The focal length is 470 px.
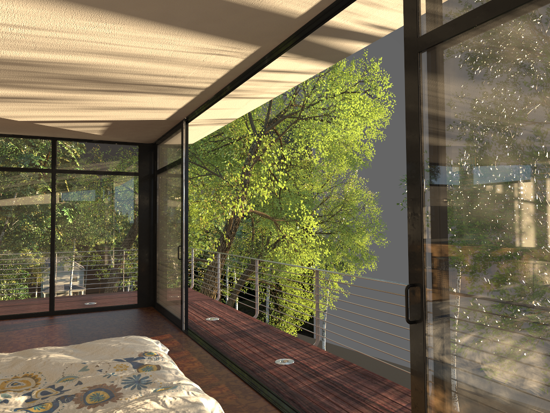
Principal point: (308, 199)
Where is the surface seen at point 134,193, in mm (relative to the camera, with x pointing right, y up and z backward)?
(-2624, 91, -7172)

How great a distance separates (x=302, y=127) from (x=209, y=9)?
10.6 metres

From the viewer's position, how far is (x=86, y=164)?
687 centimetres

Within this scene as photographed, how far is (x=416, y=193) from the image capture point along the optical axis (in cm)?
202

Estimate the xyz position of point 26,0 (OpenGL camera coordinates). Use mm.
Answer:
(-1239, 875, -2089)

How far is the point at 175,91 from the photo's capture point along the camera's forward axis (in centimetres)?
417

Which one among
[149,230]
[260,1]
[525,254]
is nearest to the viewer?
[525,254]

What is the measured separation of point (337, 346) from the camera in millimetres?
45478

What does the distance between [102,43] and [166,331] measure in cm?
375

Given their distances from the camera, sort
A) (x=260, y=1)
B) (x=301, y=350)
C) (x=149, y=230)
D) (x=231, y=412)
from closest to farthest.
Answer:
(x=260, y=1) → (x=231, y=412) → (x=301, y=350) → (x=149, y=230)

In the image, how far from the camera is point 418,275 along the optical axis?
6.58 ft

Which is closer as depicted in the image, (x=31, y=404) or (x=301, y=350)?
(x=31, y=404)

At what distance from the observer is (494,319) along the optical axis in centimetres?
167

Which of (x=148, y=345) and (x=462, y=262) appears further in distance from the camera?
(x=148, y=345)

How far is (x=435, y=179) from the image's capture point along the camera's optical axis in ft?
6.35

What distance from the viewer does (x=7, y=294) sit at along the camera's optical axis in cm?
634

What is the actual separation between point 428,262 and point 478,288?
0.88 feet

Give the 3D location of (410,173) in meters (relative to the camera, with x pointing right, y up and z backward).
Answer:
(0.44, 0.11, -2.06)

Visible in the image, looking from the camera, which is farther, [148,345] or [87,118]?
[87,118]

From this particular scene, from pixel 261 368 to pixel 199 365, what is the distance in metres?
0.58

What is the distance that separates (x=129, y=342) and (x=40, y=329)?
12.5ft

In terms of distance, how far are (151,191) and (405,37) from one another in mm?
5933

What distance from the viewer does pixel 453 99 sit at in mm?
1854
